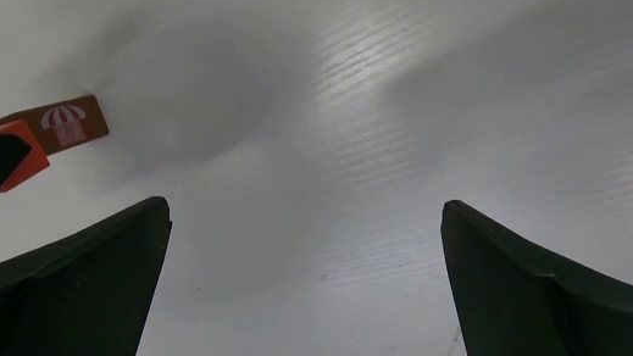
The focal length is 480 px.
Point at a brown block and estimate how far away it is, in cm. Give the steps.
Location: (62, 126)
Edge pixels: (43, 106), (54, 153)
Size in pixels = sqrt((54 - 43)^2 + (153 - 106)^2) = 48 px
Physical size: about 2.9 cm
Depth = focal length * physical size / size in pixels = 480 * 2.9 / 48 = 29.0 cm
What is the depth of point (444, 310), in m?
0.279
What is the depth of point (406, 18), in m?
0.240
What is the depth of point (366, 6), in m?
0.245
